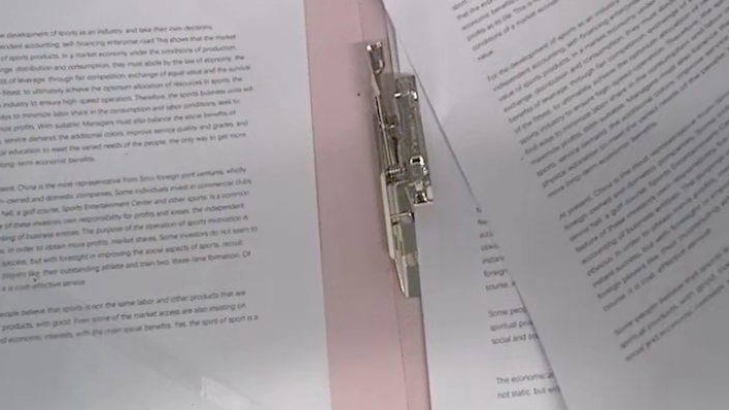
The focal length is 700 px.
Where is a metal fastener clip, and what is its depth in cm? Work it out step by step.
Pixel: (401, 166)
Edges: (391, 42), (417, 295)
Size in pixels = √((417 - 391)² + (295 - 42)²) = 254 px
True size ≈ 13.8 cm
Distance from the camera = focal length · true size / size in pixels = 700 · 13.8 / 254 = 38.0 cm
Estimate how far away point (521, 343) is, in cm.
34.7
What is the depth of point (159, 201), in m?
0.36
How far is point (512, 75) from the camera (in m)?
0.38
